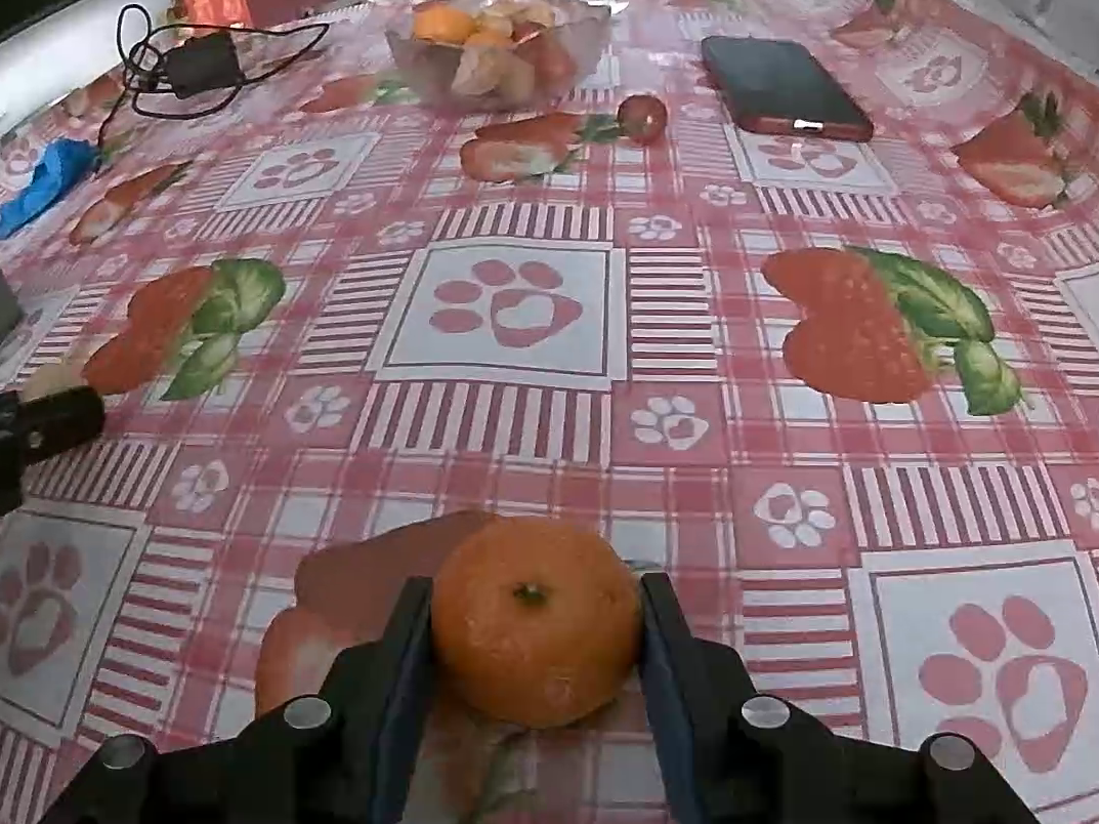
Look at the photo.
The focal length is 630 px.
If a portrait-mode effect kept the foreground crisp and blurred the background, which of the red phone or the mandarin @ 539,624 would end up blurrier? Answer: The red phone
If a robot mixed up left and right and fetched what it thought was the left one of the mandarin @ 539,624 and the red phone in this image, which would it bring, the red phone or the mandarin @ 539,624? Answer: The red phone
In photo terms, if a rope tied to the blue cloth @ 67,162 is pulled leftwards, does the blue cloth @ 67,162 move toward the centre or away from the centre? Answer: Away from the centre
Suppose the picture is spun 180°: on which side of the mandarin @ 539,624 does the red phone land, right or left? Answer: Left
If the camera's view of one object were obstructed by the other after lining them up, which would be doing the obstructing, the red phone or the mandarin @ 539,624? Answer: The mandarin
